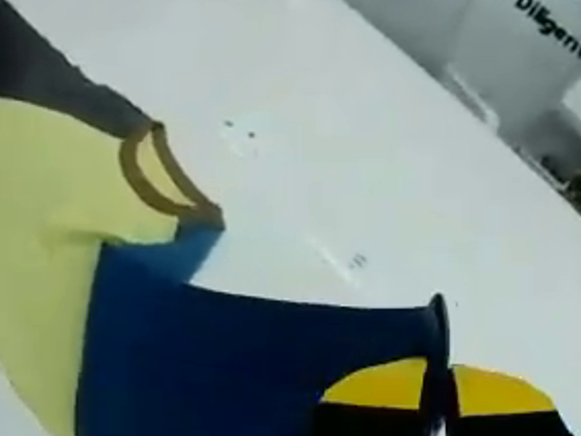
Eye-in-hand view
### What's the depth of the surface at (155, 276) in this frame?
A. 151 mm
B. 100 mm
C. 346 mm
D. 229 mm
C. 346 mm

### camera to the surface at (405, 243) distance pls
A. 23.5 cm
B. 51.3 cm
B. 51.3 cm

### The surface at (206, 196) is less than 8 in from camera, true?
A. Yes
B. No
B. No

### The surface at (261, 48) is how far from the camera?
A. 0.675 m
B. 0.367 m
A. 0.675 m

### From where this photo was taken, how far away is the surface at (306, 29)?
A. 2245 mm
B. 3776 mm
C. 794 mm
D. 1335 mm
C. 794 mm

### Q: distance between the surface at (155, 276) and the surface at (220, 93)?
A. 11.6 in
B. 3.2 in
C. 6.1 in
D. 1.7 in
A. 11.6 in

